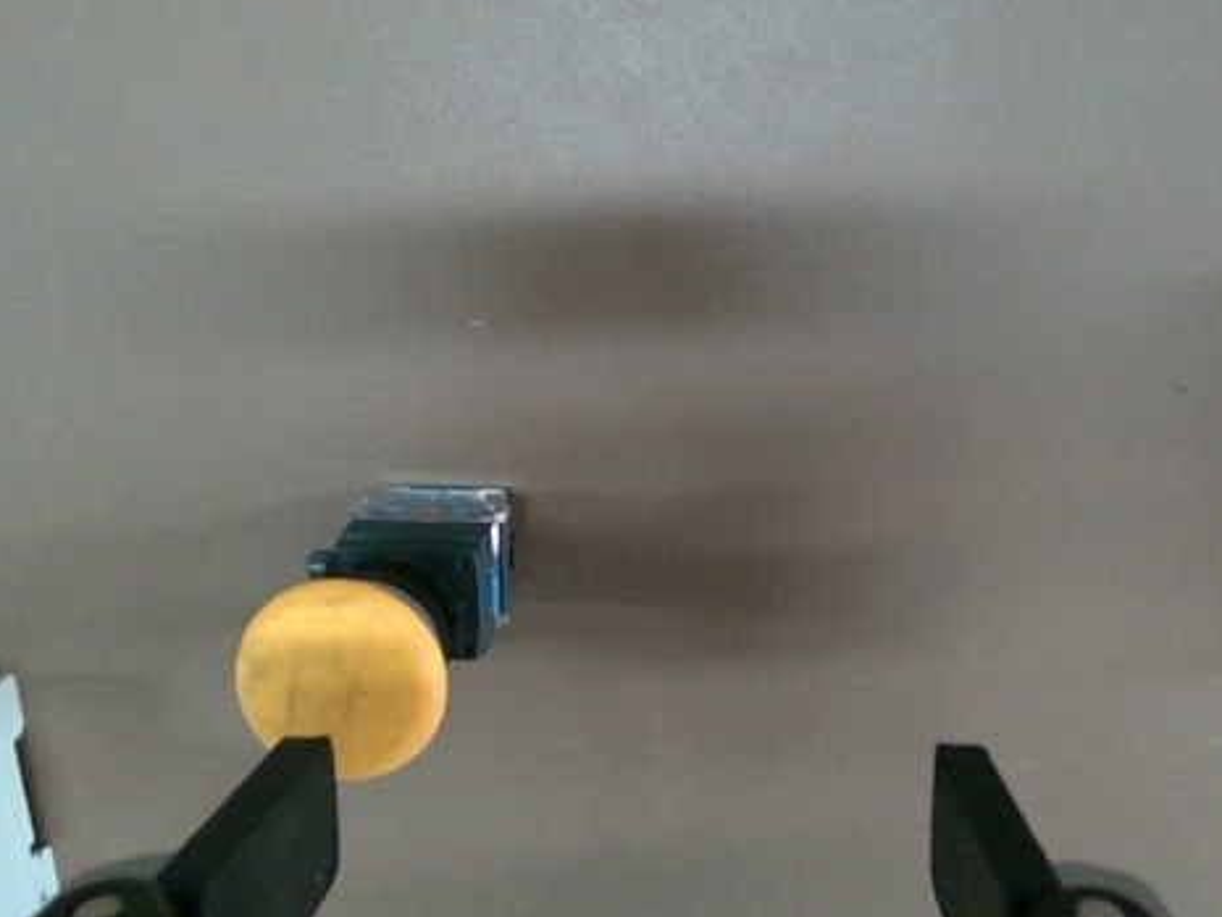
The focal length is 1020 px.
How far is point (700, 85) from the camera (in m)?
0.24
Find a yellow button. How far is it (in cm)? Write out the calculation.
Location: (340, 658)
Edge pixels: (244, 632), (443, 715)
Apparent size = √((443 − 244)² + (715 − 632)²) = 216 px
Actual size ≈ 3.9 cm
Depth = focal length × actual size / apparent size = 1020 × 3.9 / 216 = 18.4 cm
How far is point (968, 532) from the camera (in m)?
0.27
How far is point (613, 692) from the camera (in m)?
0.27
